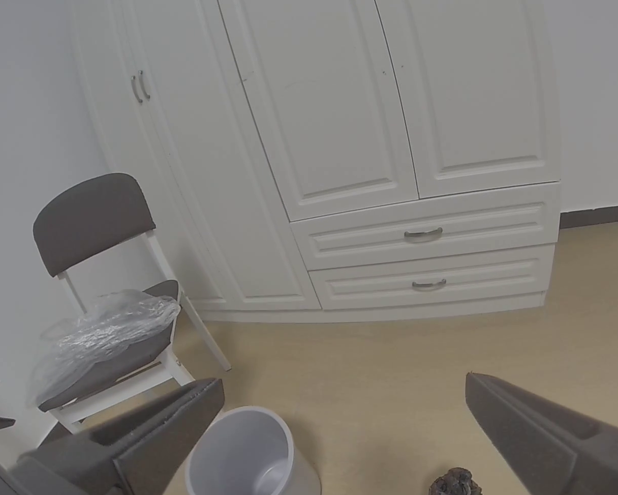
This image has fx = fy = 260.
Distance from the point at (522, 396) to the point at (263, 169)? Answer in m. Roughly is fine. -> 0.80
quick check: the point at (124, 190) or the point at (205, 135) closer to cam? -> point at (124, 190)
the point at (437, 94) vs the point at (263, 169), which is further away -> point at (263, 169)
